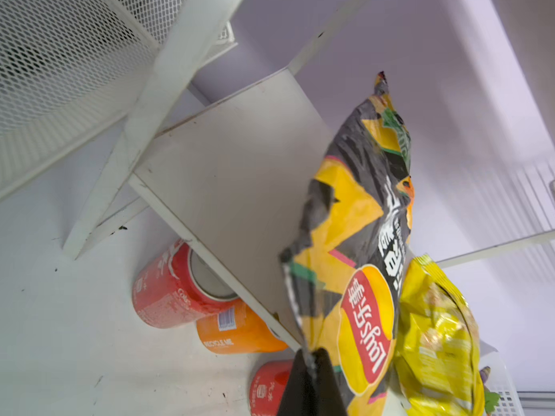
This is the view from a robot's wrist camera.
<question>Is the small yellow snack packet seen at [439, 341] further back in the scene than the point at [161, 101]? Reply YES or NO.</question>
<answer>YES</answer>
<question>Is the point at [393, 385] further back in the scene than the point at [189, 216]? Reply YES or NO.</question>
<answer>YES</answer>
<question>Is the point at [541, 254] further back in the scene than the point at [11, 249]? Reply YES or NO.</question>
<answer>YES</answer>
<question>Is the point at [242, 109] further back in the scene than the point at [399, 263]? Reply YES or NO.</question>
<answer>YES</answer>
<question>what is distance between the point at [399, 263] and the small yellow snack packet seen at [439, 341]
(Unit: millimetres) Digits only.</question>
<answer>118</answer>
